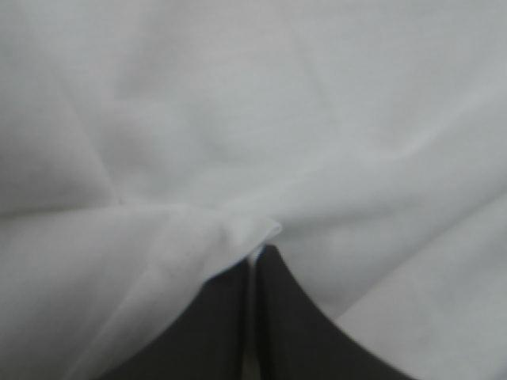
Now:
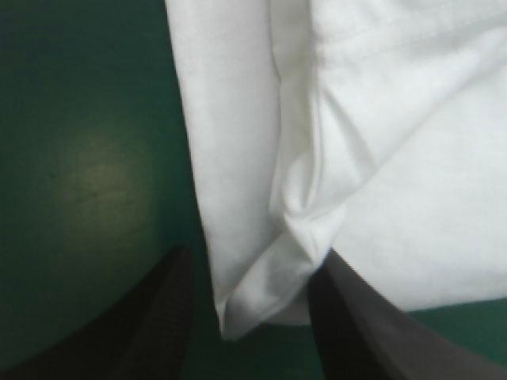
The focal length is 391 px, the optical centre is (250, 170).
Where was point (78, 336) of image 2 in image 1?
on the gripper
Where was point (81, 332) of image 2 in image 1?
on the gripper
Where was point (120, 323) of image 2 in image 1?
on the gripper
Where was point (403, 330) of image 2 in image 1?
on the gripper
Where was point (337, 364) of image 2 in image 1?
on the gripper
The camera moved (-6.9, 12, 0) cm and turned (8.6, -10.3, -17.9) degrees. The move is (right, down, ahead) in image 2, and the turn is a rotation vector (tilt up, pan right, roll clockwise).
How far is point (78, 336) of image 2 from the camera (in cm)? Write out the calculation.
In image 1: it moves with the camera, so can't triangulate
Depth ≈ 7.1 cm
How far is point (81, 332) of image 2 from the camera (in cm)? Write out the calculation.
In image 1: it moves with the camera, so can't triangulate
Depth ≈ 7.3 cm
